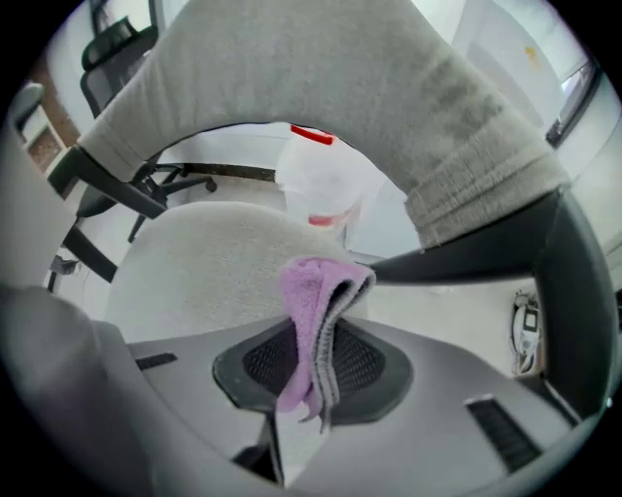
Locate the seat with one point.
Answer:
[204,261]

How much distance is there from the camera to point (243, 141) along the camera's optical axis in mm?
654

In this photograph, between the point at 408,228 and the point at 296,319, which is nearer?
the point at 296,319

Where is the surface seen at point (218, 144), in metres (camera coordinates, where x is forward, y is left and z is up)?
(0.669, 0.567, 0.591)

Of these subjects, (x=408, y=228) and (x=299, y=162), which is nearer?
(x=299, y=162)

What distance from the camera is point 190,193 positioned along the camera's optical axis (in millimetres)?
782

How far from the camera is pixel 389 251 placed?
0.642 metres

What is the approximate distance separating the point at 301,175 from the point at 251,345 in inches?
15.63

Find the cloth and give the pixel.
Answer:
(314,290)

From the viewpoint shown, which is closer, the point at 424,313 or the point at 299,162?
the point at 299,162

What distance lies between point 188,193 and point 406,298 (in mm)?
1442

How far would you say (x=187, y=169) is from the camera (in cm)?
83.8

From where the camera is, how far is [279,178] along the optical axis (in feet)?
1.325

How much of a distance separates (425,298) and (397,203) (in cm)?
55.1

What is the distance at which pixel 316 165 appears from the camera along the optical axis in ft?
1.149

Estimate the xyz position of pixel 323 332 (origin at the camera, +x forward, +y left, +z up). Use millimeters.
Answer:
(86, -5, -57)

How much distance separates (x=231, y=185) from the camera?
0.832 m

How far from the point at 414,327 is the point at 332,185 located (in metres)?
0.733

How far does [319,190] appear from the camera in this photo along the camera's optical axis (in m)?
0.409
